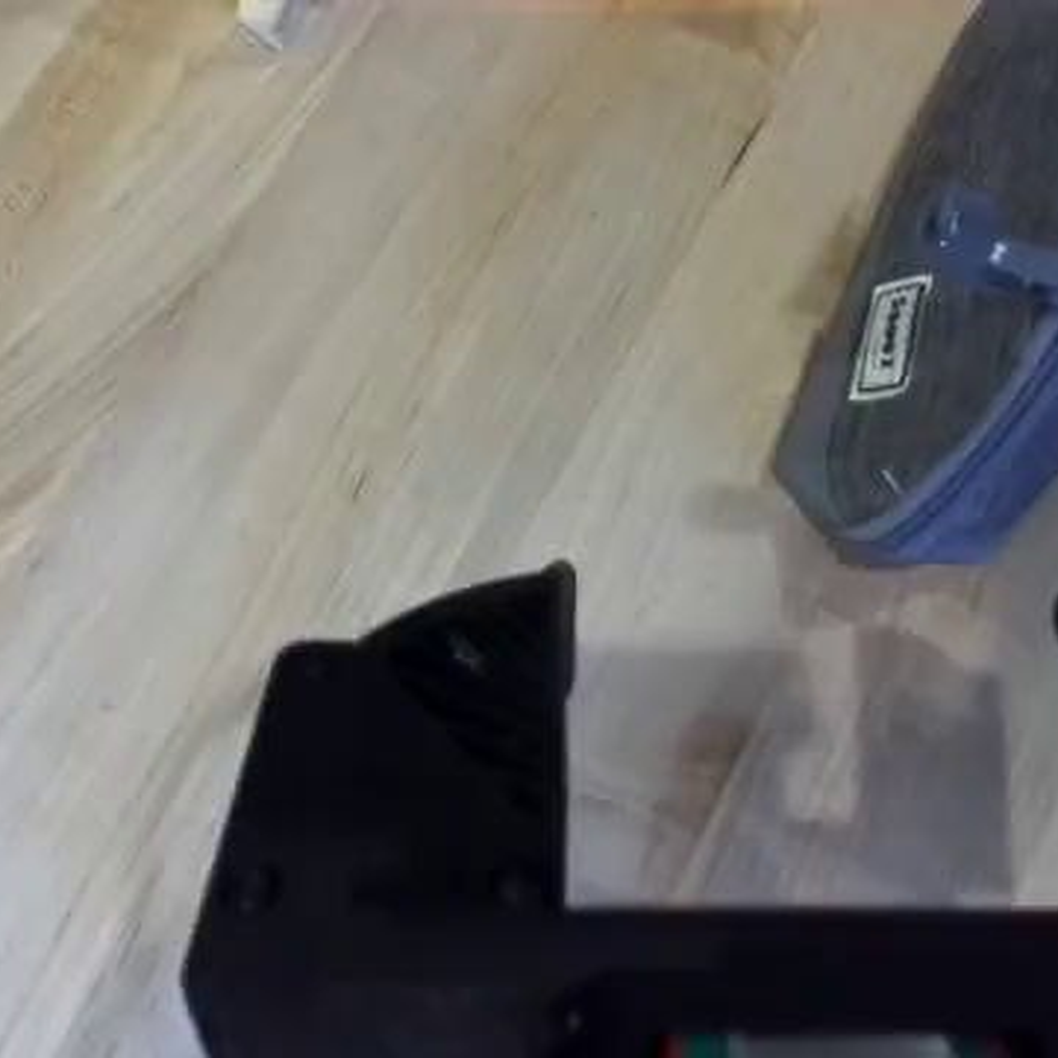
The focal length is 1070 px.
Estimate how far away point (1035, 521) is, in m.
0.345
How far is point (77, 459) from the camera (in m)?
0.345
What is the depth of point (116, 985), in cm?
31.2
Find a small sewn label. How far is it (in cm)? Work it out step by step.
Position in the image: (897, 304)
Opposite edges: (876, 397), (903, 279)
Size in pixels = sqrt((903 - 876)**2 + (397 - 279)**2) = 121 px
True size ~ 3.6 cm
Distance from the camera = focal length * true size / size in pixels = 1070 * 3.6 / 121 = 31.8 cm
